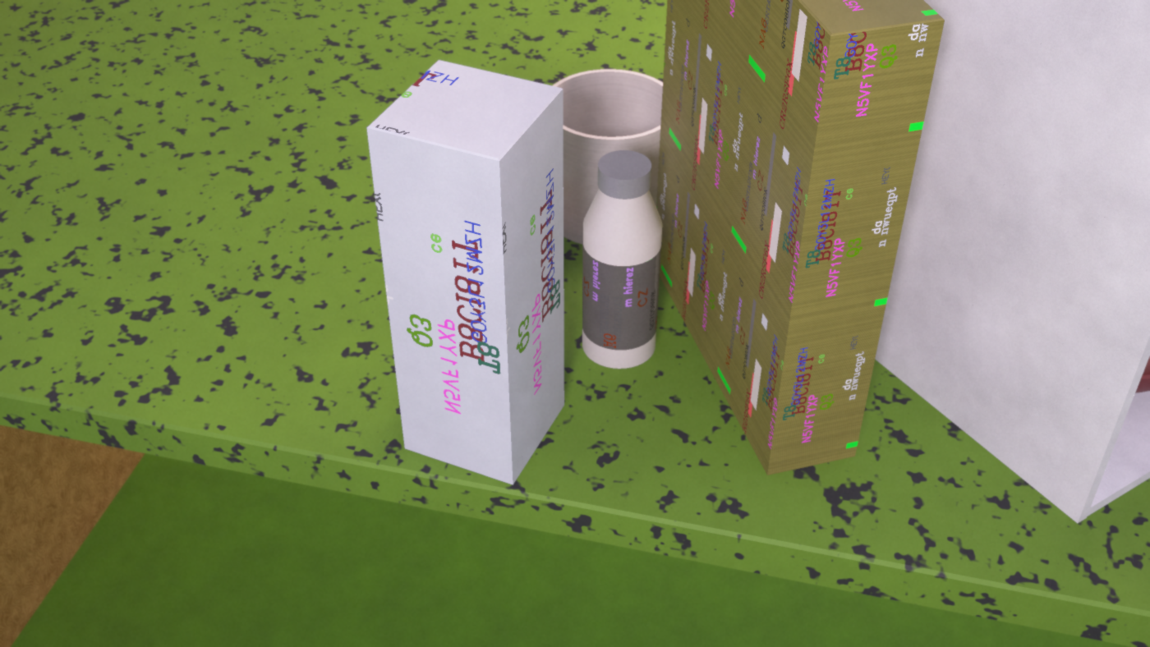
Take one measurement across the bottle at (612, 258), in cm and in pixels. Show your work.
Real size ≈ 4.5 cm
Endpoints: (582, 258), (659, 260)
Size in the image = √((659 − 582)² + (260 − 258)²) = 77 px
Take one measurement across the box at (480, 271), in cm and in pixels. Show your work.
Real size ≈ 9.7 cm
Endpoints: (383, 272), (562, 271)
Size in the image = √((562 − 383)² + (272 − 271)²) = 179 px
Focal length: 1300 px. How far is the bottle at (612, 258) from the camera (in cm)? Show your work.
Distance from the camera = focal length × real size ÷ size in the image = 1300 × 4.5 ÷ 77 = 76.0 cm
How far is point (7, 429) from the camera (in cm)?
145.5
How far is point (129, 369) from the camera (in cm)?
79.2
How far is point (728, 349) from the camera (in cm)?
75.2
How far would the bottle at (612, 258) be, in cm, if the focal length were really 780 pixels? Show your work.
Distance from the camera = focal length × real size ÷ size in the image = 780 × 4.5 ÷ 77 = 45.6 cm
